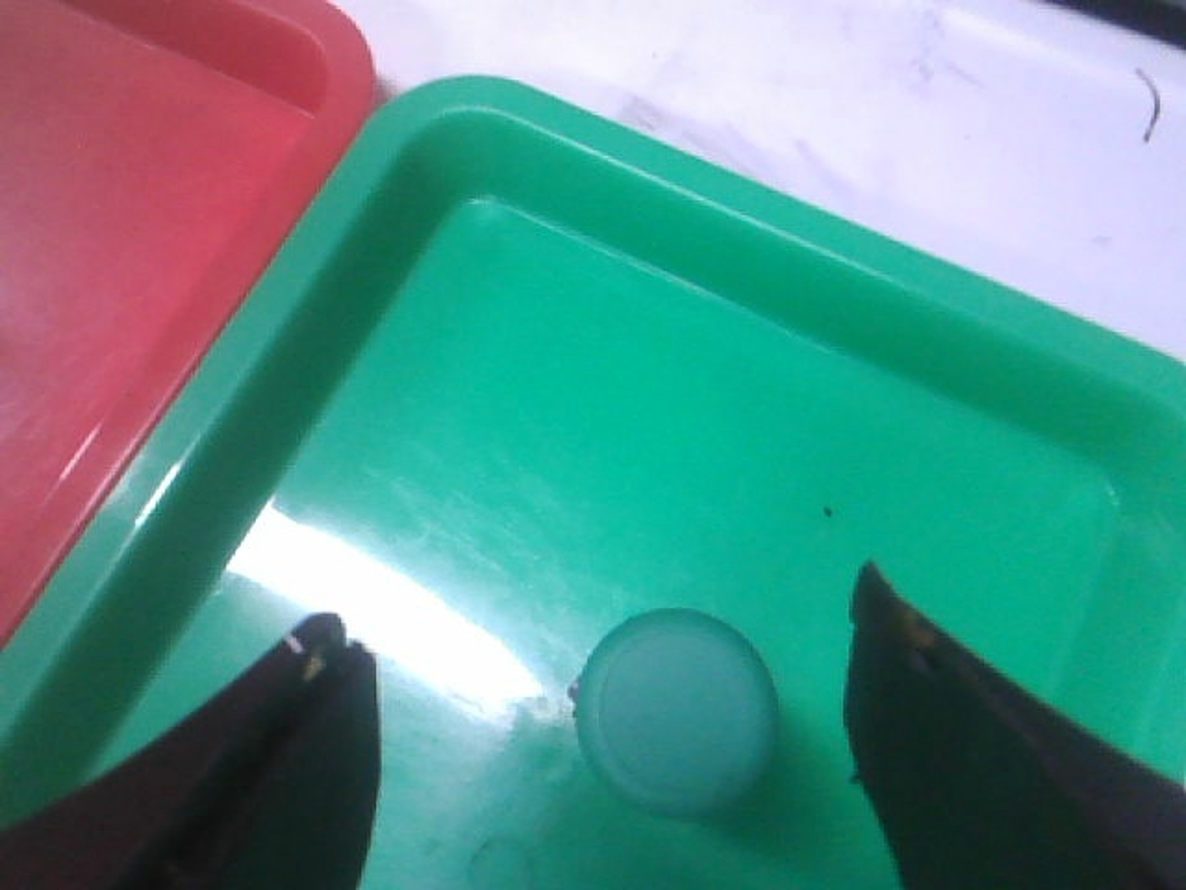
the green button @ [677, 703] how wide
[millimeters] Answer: 37 mm
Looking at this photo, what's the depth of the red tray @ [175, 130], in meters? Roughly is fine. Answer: 0.30 m
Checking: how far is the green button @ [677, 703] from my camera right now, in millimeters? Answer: 170 mm
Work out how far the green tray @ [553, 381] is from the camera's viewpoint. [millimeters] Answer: 271 mm
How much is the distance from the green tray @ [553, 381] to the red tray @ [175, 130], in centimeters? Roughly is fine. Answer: 15 cm
